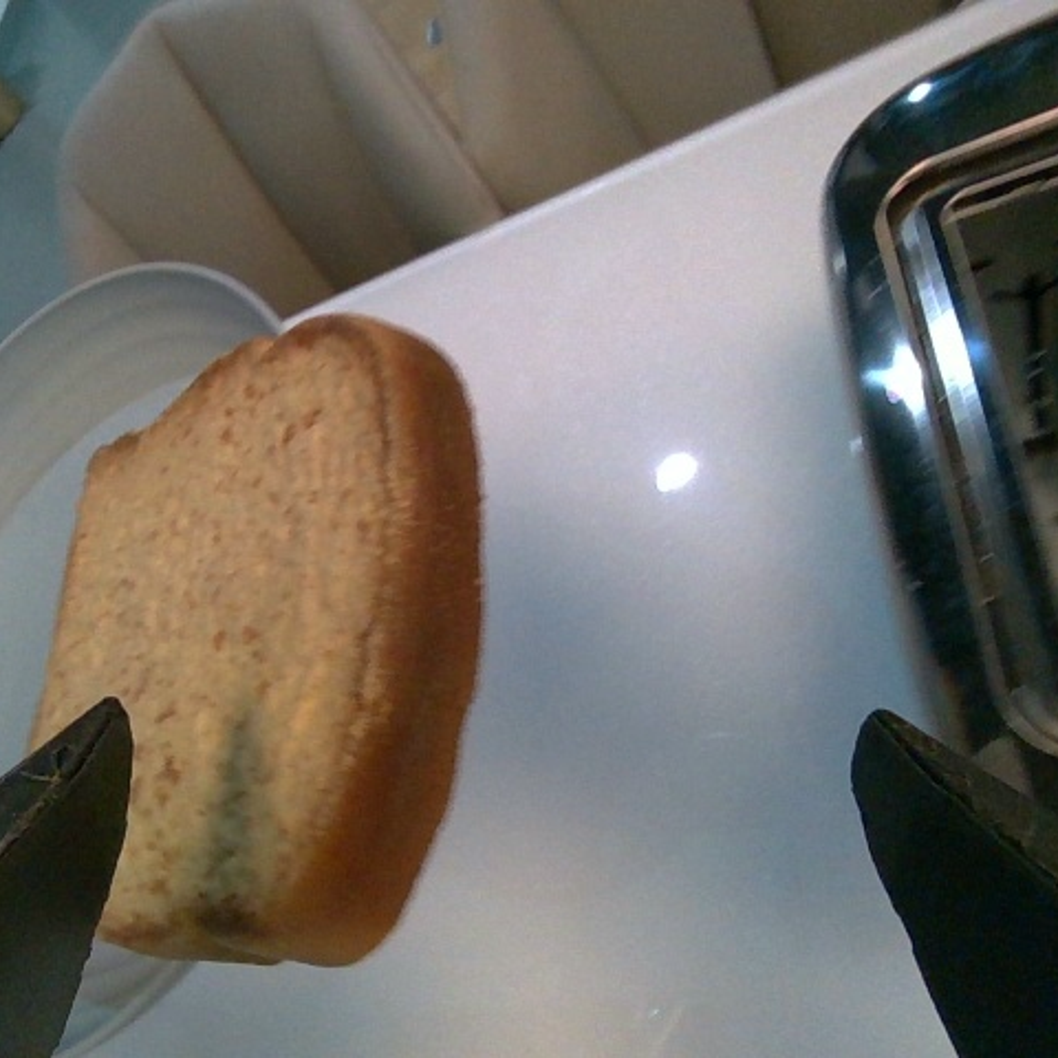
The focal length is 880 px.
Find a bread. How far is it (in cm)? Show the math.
Location: (274, 594)
Edge pixels: (206, 958), (330, 315)
Apparent size = sqrt((330 - 206)^2 + (958 - 315)^2) = 655 px
Real size: about 10.3 cm
Distance from the camera = focal length * real size / apparent size = 880 * 10.3 / 655 = 13.8 cm
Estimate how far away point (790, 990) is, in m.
0.36
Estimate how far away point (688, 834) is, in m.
0.40
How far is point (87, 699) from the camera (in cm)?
18.6
